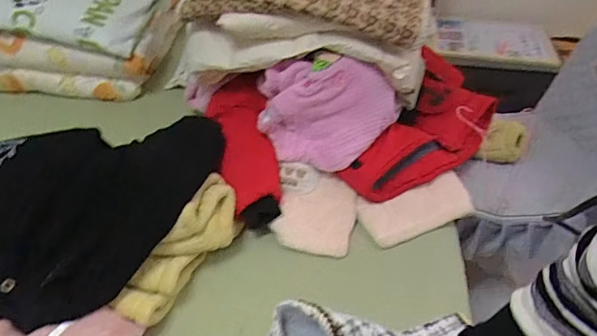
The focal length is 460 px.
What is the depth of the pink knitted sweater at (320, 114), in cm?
101.0
